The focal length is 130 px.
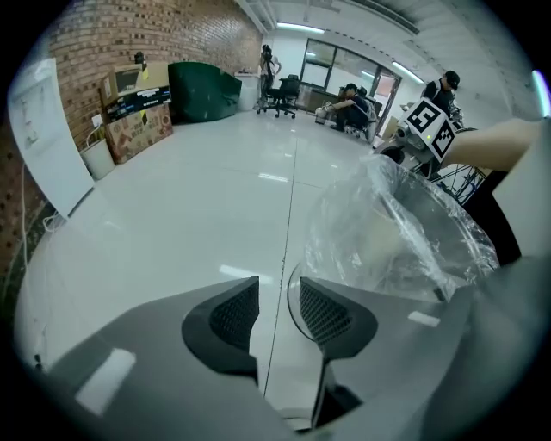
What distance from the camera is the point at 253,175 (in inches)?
23.76

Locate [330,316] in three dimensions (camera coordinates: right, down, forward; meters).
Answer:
(0.034, 0.065, 0.068)

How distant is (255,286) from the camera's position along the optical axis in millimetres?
98

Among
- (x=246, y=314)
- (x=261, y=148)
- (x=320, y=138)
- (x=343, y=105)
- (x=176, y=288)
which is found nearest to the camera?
(x=246, y=314)

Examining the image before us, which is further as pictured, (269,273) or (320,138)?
(320,138)

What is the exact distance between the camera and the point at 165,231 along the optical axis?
0.345 metres

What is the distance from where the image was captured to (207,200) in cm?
45.8

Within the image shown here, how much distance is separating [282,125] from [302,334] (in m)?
1.873

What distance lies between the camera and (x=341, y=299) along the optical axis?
66 millimetres

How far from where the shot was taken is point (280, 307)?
27.1 cm

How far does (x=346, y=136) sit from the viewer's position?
1.825 metres

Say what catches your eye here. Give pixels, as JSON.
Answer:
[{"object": "crinkled bag", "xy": [396, 232]}]

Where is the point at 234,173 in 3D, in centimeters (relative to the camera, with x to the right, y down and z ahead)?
(-20.4, -20.4, 59.2)

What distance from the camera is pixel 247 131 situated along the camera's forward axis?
108.4cm

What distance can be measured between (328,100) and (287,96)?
1.870 meters

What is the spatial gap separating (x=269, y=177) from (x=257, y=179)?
2.57 inches

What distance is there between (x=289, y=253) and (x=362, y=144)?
2314mm

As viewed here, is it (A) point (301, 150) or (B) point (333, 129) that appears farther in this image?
(B) point (333, 129)
